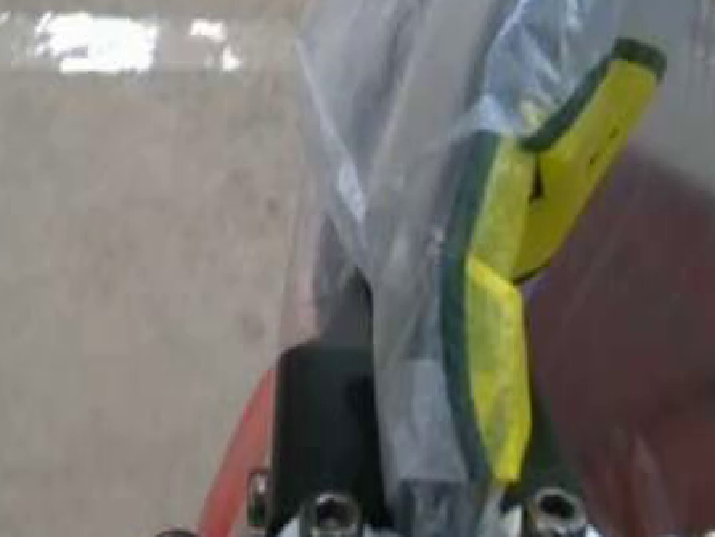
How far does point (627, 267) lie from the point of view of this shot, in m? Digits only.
0.219

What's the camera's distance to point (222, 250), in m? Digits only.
0.601

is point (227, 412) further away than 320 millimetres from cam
yes

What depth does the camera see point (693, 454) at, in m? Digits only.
0.223

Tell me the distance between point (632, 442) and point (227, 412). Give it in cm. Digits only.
36.4

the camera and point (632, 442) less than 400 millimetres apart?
yes

